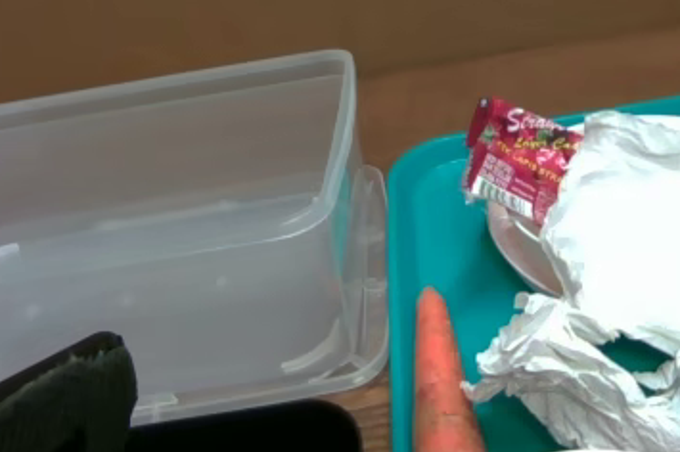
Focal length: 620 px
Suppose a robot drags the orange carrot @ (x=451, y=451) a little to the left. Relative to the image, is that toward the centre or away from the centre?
toward the centre
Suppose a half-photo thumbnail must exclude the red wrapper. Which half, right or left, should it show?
left
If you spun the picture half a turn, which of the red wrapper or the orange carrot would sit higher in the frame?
the orange carrot
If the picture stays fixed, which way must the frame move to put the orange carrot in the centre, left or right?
right
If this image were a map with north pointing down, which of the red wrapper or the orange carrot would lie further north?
the orange carrot
